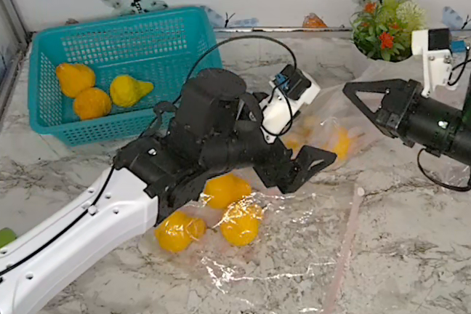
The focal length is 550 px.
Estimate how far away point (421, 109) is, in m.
0.640
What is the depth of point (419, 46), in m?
0.673
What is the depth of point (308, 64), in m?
1.181
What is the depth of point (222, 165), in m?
0.637
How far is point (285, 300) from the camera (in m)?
0.866
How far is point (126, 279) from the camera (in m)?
0.890
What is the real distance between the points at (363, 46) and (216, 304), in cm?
53.5
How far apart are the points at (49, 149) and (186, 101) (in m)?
0.579
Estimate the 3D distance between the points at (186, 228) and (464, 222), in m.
0.479
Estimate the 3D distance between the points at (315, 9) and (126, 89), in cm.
44.9
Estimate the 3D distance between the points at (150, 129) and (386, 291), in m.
0.498
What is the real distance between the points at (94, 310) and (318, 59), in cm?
65.8
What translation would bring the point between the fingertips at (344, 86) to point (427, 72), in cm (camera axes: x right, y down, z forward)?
9.2, -1.8, -5.7
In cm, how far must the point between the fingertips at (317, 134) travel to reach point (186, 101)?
23.5
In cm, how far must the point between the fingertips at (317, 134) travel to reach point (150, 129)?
23.7
